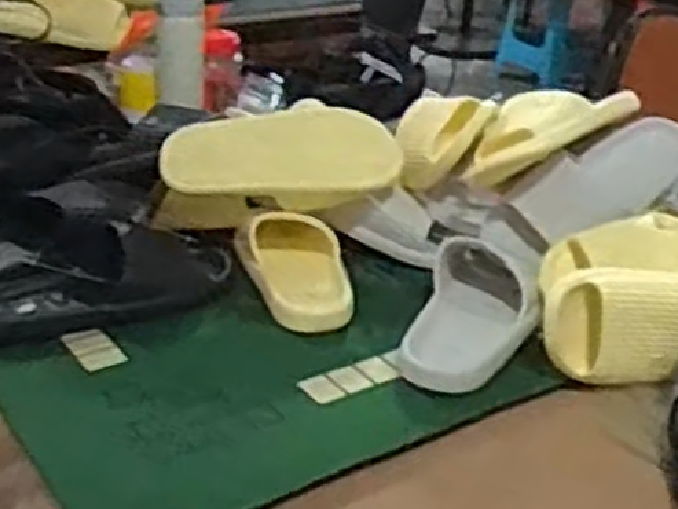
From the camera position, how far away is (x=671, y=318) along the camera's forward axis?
3.008ft

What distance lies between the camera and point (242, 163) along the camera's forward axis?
43.87 inches

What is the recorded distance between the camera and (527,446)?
2.848ft

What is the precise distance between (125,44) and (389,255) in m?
0.603

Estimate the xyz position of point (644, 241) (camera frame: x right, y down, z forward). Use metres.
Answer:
(0.291, -0.013, 1.010)

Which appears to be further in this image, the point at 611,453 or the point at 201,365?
the point at 201,365

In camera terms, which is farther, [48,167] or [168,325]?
[48,167]

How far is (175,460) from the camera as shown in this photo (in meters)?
0.812

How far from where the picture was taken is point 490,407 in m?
0.919

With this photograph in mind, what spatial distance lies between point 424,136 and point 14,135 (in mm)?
455

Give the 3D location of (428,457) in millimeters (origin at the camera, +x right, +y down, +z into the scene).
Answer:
(72, 162, 856)

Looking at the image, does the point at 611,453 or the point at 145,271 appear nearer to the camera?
the point at 611,453

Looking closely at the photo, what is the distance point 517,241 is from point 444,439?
31.9 cm

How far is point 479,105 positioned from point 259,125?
0.233 meters

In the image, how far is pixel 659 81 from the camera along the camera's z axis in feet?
6.185

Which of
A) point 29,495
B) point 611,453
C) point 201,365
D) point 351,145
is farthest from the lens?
point 351,145

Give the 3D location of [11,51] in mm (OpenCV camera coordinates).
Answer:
(-445, -276, 1420)

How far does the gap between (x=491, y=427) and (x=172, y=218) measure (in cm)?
43.6

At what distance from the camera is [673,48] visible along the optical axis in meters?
1.841

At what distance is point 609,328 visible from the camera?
922 millimetres

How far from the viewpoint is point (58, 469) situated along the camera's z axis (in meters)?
0.789

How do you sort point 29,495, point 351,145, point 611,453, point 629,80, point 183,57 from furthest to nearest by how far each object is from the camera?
point 629,80 → point 183,57 → point 351,145 → point 611,453 → point 29,495

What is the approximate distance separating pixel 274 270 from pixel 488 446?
299 millimetres
